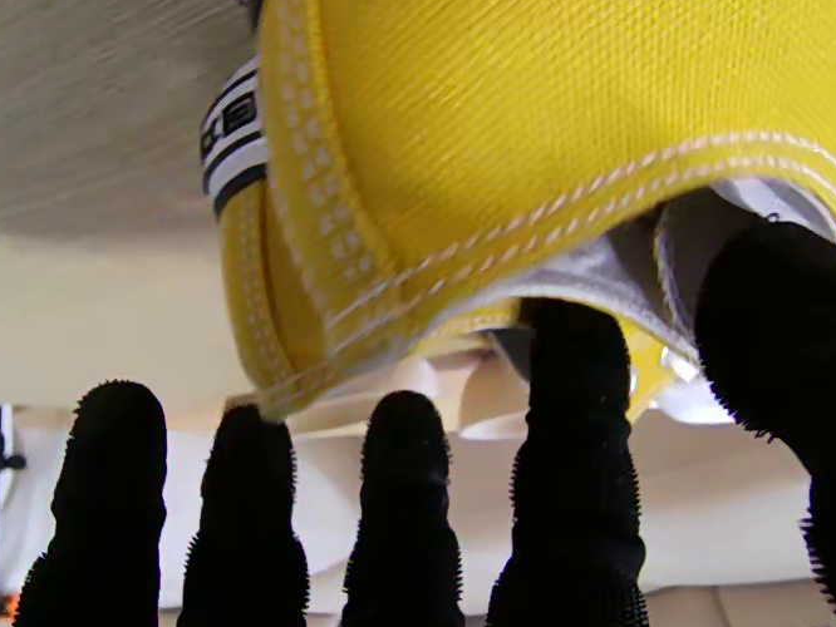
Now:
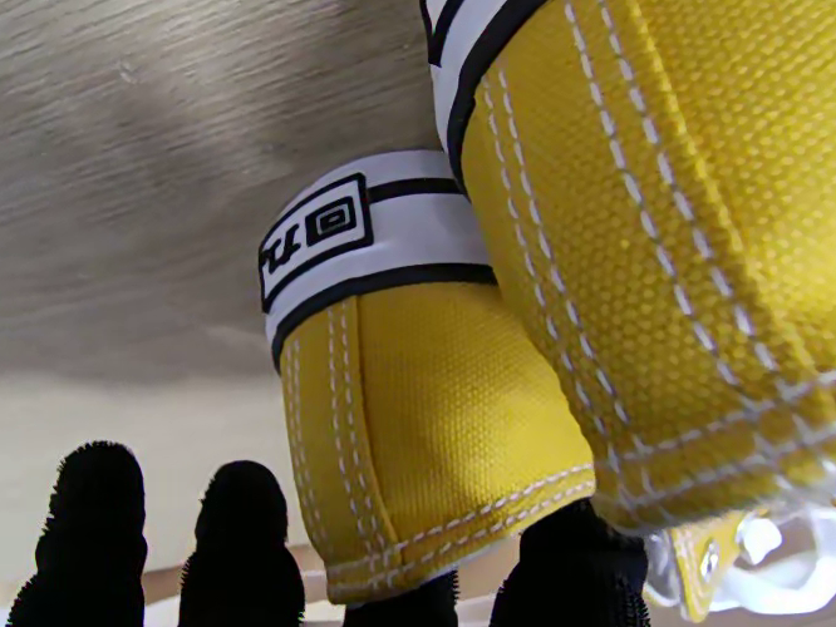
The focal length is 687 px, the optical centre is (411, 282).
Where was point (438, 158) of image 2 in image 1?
hidden
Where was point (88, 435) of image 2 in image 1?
[132, 290]
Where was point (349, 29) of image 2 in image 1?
out of view
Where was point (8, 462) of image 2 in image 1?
[75, 314]
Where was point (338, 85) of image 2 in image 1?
out of view
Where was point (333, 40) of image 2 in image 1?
out of view
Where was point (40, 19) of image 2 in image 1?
out of view
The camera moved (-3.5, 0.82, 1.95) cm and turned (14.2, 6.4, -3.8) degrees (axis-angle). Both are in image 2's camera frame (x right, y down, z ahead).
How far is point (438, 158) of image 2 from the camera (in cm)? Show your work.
In image 1: hidden, so can't triangulate
Depth ≈ 12.6 cm
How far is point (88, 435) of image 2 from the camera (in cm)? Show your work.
In image 1: (132, 290)
Lens distortion: small
With the camera's turn undone = (132, 290) rotated by (-14.2, -6.4, 3.8) degrees = (21, 446)
Parallax in x = 21 − 88 = -67 px
Pixels from centre = 21 − 411 = -390 px
Depth = (focal length × move right − pixels from centre × move ahead) ÷ parallax = (687 × (-3.5) − (-390) × 1.95) ÷ (-67) = (-2404.5 − (-760.5)) ÷ (-67) = -1644 ÷ (-67) = 24.5 cm
